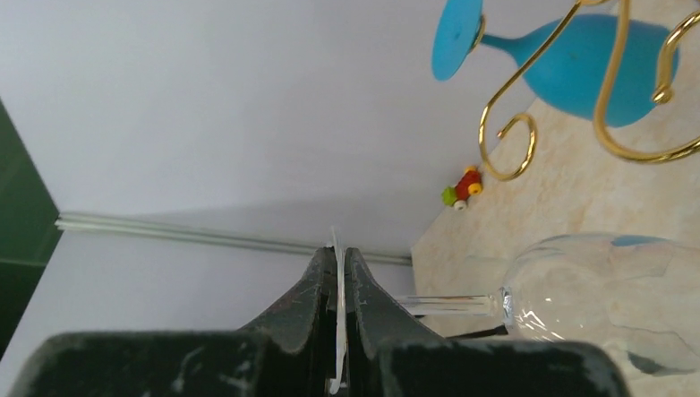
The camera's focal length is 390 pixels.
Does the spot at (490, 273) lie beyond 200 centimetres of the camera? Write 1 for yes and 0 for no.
0
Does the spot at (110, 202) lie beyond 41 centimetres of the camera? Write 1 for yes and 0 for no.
1
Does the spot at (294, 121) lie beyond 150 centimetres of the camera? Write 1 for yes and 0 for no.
0
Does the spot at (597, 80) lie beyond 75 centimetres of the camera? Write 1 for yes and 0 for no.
0
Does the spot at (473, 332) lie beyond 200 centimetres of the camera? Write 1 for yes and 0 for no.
0
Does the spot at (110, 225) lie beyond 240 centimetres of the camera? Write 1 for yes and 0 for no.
0
